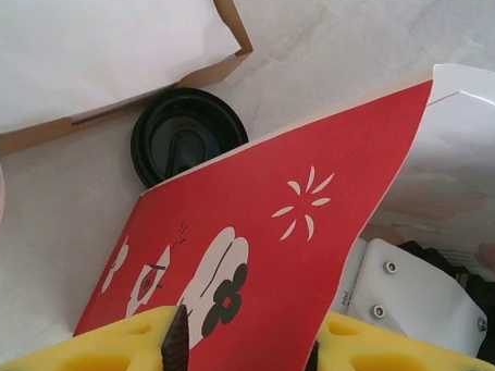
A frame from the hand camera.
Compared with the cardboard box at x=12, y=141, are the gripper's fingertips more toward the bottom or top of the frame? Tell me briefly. The gripper's fingertips are nearer the bottom of the frame than the cardboard box at x=12, y=141.
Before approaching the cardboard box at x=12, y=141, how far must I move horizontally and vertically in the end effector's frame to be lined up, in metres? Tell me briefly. Go 0.144 m to the left and 0.032 m down.
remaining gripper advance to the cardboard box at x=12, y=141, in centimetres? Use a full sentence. The along-axis distance from the fingertips to the cardboard box at x=12, y=141 works out to 18.4 cm.
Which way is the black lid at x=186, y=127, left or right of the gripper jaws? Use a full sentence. Relative to the end effector, the black lid at x=186, y=127 falls on the left.
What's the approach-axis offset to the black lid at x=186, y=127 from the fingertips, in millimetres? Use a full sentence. Depth-wise, along the approach, the black lid at x=186, y=127 lies in front of the fingers by 245 mm.
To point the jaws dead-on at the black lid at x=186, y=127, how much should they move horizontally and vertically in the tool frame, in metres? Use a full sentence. The gripper should go 0.040 m to the left and 0.046 m down.
